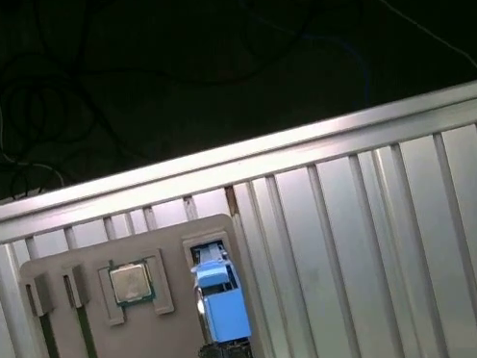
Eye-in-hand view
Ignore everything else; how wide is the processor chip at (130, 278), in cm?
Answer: I'd put it at 3.4 cm.
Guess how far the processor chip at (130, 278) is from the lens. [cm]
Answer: 34.5 cm or so.
